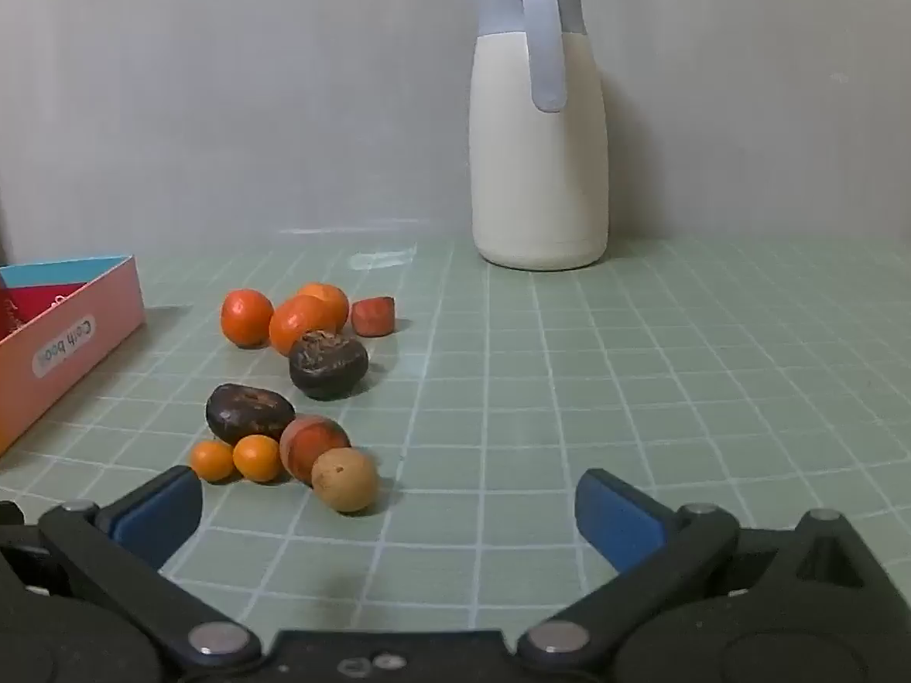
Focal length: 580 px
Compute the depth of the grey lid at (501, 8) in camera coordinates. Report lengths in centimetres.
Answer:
The grey lid at (501, 8) sits about 42.5 centimetres away.
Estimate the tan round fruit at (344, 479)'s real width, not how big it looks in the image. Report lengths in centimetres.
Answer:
Around 2.8 centimetres, I'd say.
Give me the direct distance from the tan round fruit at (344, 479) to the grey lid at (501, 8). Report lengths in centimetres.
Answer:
Just about 40.8 centimetres.
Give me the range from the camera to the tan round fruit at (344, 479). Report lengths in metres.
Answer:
Close to 0.214 metres.
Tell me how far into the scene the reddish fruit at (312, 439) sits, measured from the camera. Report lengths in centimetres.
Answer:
The reddish fruit at (312, 439) sits about 23.2 centimetres away.
